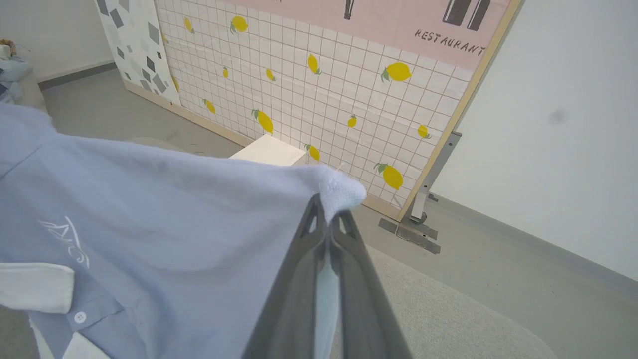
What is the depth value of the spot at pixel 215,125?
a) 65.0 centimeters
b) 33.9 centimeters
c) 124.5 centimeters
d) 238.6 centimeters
c)
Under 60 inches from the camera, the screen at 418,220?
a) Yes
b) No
a)
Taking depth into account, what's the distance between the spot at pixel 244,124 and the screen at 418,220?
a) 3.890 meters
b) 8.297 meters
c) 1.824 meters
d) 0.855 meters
d)
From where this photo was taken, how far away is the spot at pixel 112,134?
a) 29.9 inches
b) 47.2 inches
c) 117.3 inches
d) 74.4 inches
b)
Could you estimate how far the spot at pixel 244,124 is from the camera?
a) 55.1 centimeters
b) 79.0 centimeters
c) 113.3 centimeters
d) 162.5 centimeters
c)
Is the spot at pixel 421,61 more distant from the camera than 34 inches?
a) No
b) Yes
a)
